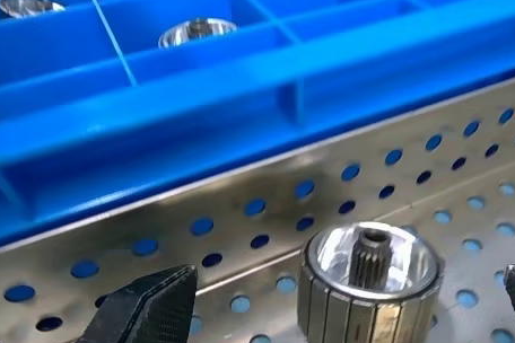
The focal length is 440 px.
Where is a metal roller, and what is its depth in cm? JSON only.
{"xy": [369, 273], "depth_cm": 10.6}
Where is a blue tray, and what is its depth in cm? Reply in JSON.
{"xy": [73, 119], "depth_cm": 9.4}
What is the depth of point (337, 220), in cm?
14.1
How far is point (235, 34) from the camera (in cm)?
15.2
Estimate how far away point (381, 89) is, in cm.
13.0
